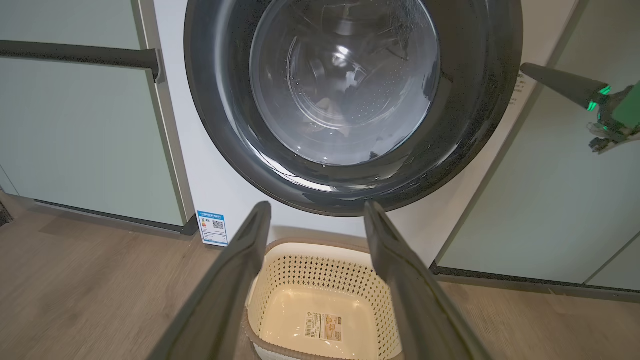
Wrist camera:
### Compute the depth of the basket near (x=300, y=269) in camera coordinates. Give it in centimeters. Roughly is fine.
Somewhere near 58cm.

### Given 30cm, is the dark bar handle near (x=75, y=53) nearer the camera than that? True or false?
false

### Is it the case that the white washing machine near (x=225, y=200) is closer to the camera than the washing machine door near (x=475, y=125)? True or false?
false

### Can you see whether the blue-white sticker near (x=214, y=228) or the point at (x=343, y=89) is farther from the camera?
It's the blue-white sticker near (x=214, y=228).

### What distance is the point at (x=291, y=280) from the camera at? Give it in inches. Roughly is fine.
The point at (x=291, y=280) sits about 23in away.

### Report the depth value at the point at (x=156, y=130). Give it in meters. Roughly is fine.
It's about 0.48m away.

